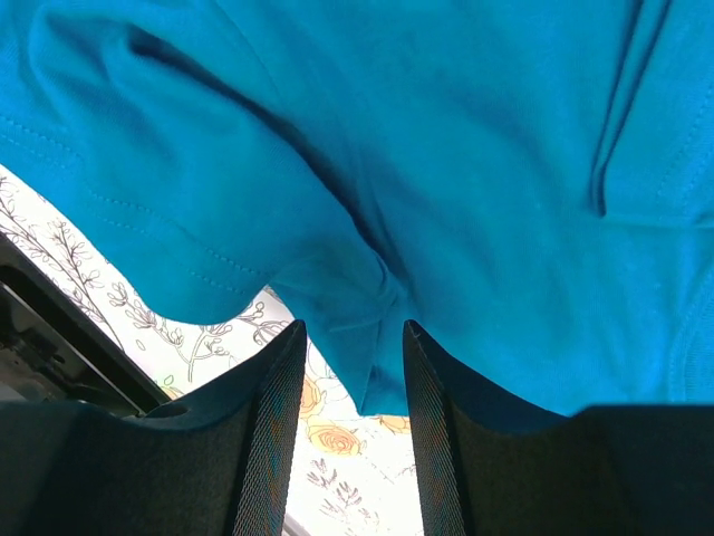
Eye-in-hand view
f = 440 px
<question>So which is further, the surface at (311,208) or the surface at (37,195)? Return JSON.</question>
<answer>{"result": "surface at (37,195)"}</answer>
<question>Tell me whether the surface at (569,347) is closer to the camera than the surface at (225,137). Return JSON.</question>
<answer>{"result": false}</answer>
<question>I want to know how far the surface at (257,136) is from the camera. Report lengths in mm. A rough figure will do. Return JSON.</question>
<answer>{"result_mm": 120}</answer>
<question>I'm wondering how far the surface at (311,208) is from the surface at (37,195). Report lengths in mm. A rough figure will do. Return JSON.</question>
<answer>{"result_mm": 112}</answer>
